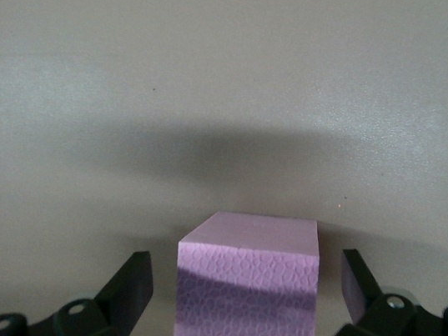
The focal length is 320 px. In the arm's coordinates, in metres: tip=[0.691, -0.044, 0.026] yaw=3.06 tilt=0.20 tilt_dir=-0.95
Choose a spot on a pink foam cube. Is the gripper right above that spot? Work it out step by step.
Pink foam cube: pixel (248, 273)
Where the gripper would land: (247, 254)
Error right in the picture ≈ 0.006 m
Error up in the picture ≈ 0.001 m
Picture right, in the arm's axes = (cos(yaw), sin(yaw)) = (cos(3.06), sin(3.06)) = (-0.997, 0.082)
Picture up, in the arm's axes = (-sin(yaw), cos(yaw)) = (-0.082, -0.997)
Move = error right × picture right + error up × picture up = 0.006 × (-0.997, 0.082) + 0.001 × (-0.082, -0.997) = (-0.006, -0.001) m
Goal = tip + move = (0.691, -0.044) + (-0.006, -0.001) = (0.685, -0.045) m
Distance to move = √((-0.006)² + (-0.001)²) = 0.006 m
Lined up (within 0.02 m)? 0.006 < 0.02, so yes
